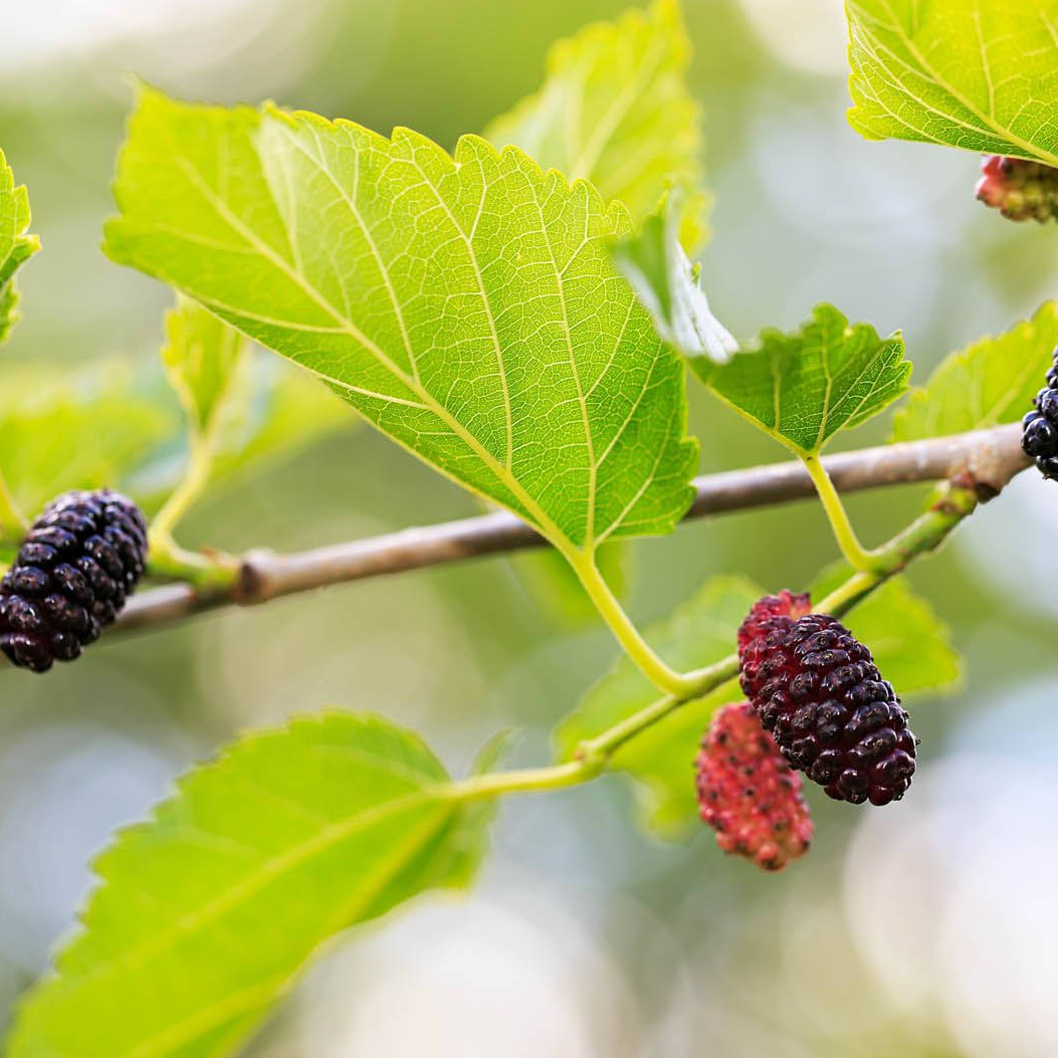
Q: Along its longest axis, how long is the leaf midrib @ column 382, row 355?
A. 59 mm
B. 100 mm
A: A.
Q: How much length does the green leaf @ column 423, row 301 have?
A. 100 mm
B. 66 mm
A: B.
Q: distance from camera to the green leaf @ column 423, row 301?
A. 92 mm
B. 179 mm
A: B.
